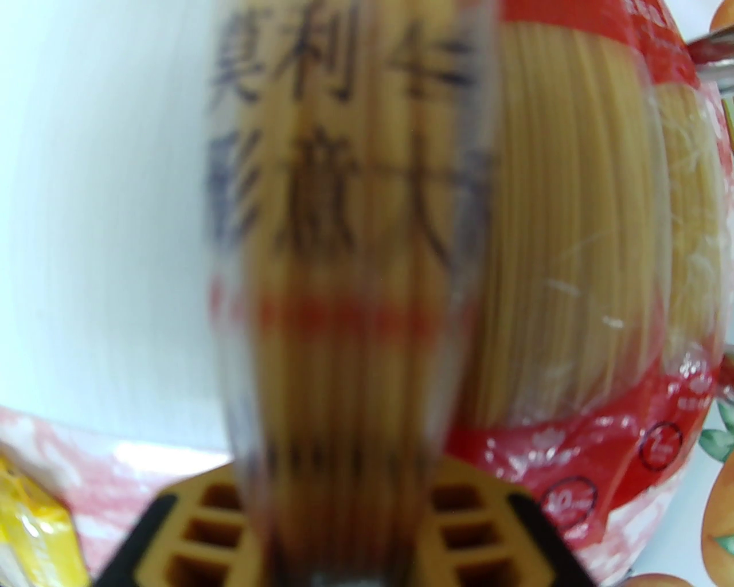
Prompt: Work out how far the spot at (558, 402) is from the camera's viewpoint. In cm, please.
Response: Close to 8.2 cm.

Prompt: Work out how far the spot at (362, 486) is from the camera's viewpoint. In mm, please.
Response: It's roughly 52 mm from the lens.

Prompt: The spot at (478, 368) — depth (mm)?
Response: 86 mm, roughly.

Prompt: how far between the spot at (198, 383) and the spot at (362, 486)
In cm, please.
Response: Approximately 7.4 cm.

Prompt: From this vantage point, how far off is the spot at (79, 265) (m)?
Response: The camera is 0.100 m from the spot at (79, 265).

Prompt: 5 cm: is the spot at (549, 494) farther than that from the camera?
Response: Yes.

